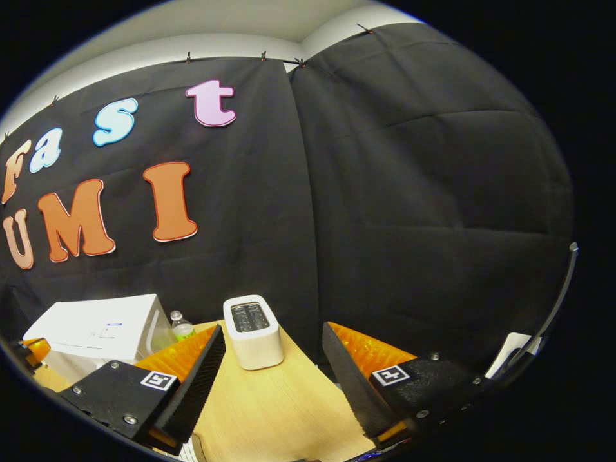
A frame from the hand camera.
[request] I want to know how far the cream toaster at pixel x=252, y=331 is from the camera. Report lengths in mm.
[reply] 400
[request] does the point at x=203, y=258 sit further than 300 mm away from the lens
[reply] yes
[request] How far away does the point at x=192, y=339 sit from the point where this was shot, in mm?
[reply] 104
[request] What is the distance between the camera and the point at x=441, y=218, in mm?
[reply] 518
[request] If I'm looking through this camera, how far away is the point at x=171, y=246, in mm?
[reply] 606
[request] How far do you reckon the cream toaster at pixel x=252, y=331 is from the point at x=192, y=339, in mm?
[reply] 346
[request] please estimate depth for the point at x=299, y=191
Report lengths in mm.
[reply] 852
